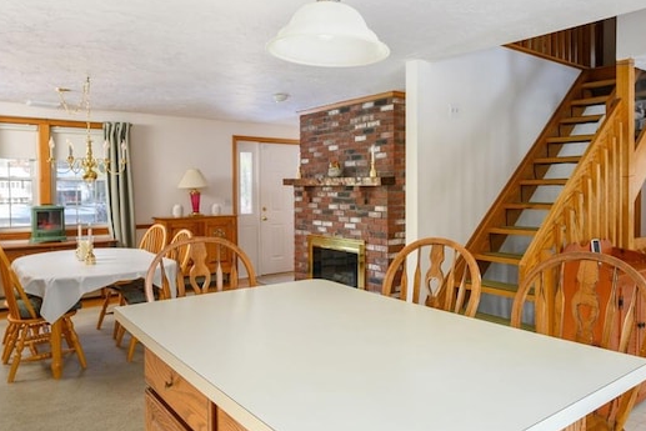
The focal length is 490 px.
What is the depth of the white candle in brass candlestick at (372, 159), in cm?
466.0
